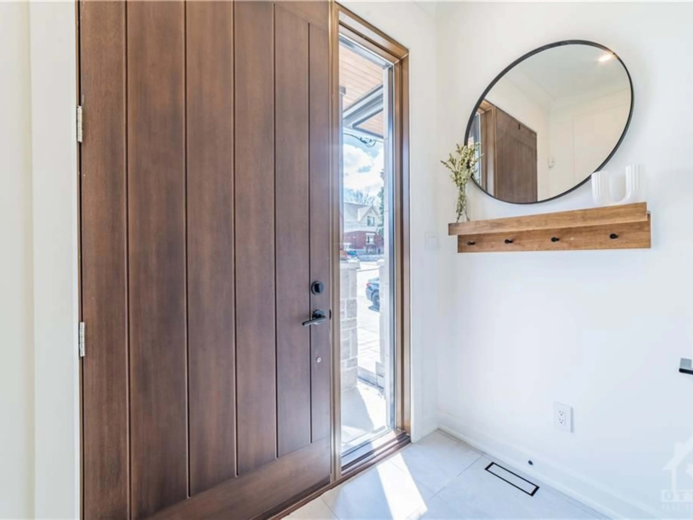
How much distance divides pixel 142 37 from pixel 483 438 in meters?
2.48

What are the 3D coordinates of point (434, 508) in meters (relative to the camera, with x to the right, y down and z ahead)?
(0.41, 1.15, 1.39)

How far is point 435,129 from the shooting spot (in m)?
2.03

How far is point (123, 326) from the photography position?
105 centimetres

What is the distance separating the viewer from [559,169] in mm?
1458

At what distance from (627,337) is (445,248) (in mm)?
1019

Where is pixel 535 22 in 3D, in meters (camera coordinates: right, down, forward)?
(0.99, -1.24, 1.55)

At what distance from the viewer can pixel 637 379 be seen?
4.06ft

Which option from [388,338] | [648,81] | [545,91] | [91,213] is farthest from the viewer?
[388,338]

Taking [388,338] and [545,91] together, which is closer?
[545,91]

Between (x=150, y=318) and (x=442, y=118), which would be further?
(x=442, y=118)

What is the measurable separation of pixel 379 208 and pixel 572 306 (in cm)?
115

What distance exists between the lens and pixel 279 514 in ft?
4.55

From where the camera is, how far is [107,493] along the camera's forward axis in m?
1.04

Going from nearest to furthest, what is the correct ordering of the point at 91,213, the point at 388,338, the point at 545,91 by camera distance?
1. the point at 91,213
2. the point at 545,91
3. the point at 388,338

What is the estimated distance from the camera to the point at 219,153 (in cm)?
124

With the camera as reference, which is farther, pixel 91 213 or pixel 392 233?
pixel 392 233

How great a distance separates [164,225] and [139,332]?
1.24 ft

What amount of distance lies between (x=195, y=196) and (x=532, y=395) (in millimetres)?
1876

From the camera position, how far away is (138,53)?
3.51 ft

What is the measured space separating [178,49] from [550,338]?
2.06 m

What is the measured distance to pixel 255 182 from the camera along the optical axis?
1.33 meters

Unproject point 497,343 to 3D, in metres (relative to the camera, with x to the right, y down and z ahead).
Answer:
(0.89, 0.49, 1.74)
